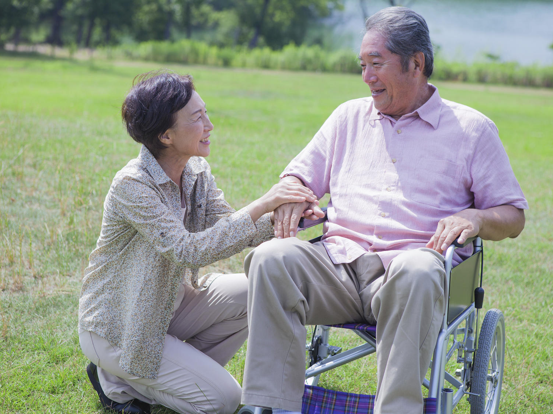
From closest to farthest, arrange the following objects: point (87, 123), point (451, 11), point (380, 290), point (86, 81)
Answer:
point (380, 290), point (87, 123), point (86, 81), point (451, 11)

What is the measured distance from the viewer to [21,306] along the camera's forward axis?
3.25 meters

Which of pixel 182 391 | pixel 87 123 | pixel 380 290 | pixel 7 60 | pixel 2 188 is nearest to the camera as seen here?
pixel 380 290

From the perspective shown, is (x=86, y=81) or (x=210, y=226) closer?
(x=210, y=226)

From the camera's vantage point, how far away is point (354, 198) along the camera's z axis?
247cm

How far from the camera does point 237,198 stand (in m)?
5.29

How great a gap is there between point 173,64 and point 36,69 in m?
8.26

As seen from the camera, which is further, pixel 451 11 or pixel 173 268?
pixel 451 11

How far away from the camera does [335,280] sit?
2.16 metres

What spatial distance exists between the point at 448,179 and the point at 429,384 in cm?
90

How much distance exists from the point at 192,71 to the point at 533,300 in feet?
64.4

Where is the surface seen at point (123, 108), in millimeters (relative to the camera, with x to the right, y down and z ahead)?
(-606, -392, 2221)

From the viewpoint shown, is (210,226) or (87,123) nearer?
(210,226)

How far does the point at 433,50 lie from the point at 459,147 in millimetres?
534

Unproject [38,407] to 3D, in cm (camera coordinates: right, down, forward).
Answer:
(-101, 86, 239)

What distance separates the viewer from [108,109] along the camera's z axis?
10.7 metres

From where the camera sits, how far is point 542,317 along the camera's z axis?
3608 millimetres

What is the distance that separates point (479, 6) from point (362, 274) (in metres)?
73.6

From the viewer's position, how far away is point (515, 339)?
10.7ft

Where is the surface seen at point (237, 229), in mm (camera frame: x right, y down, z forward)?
(-148, 88, 2142)

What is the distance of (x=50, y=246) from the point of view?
4003mm

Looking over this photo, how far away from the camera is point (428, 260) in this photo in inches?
74.2

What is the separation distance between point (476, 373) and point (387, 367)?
0.61m
